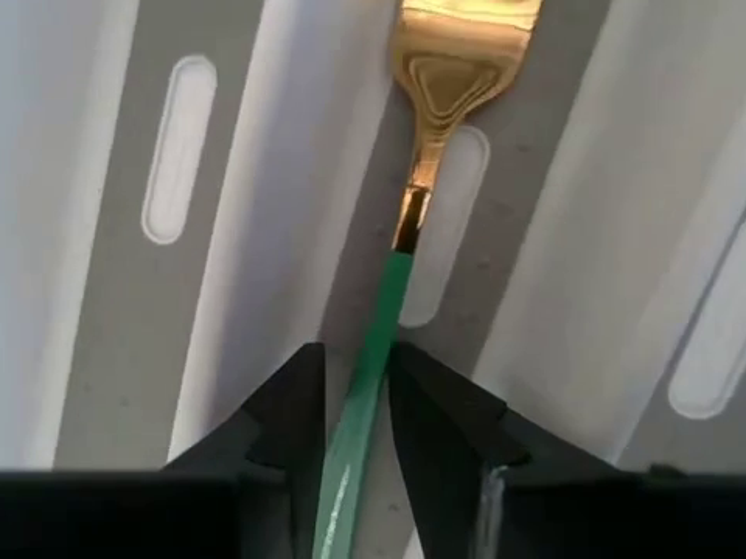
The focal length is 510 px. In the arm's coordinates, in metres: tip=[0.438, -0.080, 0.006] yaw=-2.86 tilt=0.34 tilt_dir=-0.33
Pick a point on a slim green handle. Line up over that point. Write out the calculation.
Slim green handle: at (381, 317)
Spot straight below the gripper: (362, 364)
Offset right in the picture ≈ 0.005 m
Offset up in the picture ≈ 0.012 m
Picture right, in the arm's axes = (cos(yaw), sin(yaw)) = (cos(-2.86), sin(-2.86)) = (-0.961, -0.278)
Picture up, in the arm's axes = (-sin(yaw), cos(yaw)) = (0.278, -0.961)
Move = offset right · picture right + offset up · picture up = 0.005 · (-0.961, -0.278) + 0.012 · (0.278, -0.961) = (-0.001, -0.013) m
Goal = tip + move = (0.438, -0.080) + (-0.001, -0.013) = (0.437, -0.093) m
Length of the move = √((-0.001)² + (-0.013)²) = 0.013 m
Lined up already (within 0.02 m)? 0.013 < 0.02, so yes
